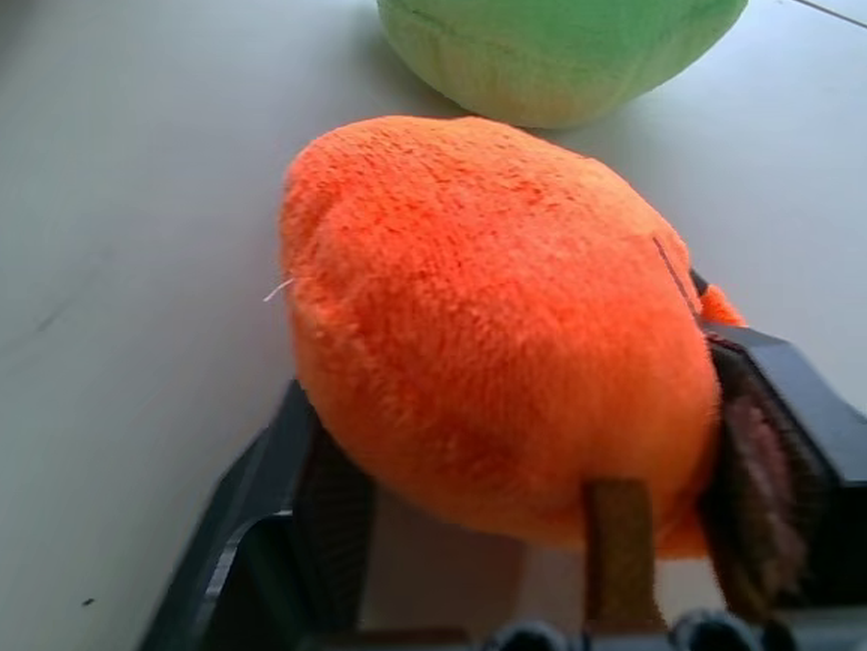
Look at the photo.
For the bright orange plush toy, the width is 0.05 meters.
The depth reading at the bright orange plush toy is 0.06 meters.
